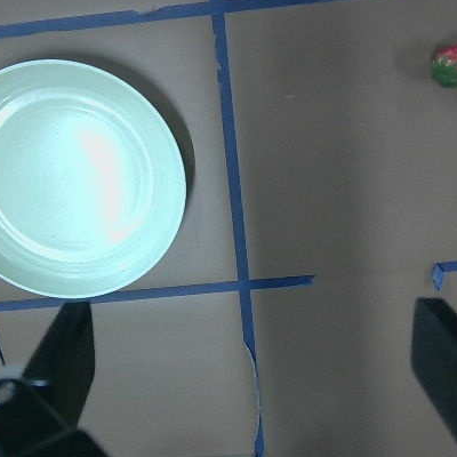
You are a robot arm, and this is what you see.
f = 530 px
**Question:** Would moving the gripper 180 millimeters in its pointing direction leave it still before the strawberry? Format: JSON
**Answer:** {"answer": true}

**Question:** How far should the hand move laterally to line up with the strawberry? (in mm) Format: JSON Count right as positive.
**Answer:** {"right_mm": 158}

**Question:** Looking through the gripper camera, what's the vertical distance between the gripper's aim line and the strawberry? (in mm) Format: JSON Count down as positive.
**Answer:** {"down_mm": -75}

